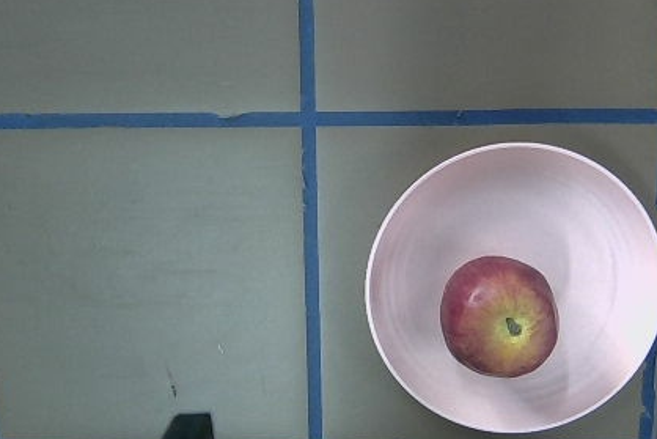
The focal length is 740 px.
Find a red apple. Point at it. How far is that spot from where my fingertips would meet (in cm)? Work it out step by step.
Where the fingertips would meet: pixel (433, 431), depth: about 15.9 cm
Red apple: pixel (497, 317), depth: about 43.6 cm
Forward = object depth - fingertip depth = 43.6 - 15.9 = 27.7 cm
Right of the fingertips: about 5.8 cm
Down from the fingertips: about 0.0 cm
Straight-line distance = sqrt(forward^2 + right^2 + down^2) = sqrt(27.7^2 + 5.8^2 + 0.0^2) = 28.3 cm
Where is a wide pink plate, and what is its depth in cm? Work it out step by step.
Position in the image: (588, 214)
Edges: (409, 394), (621, 181)
Span in pixels = sqrt((621 - 409)^2 + (394 - 181)^2) = 301 px
Physical span: about 19.4 cm
Distance from the camera = focal length * physical span / span in pixels = 740 * 19.4 / 301 = 47.7 cm
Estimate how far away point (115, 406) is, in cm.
52.9
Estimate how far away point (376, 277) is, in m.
0.483
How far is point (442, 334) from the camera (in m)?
0.506
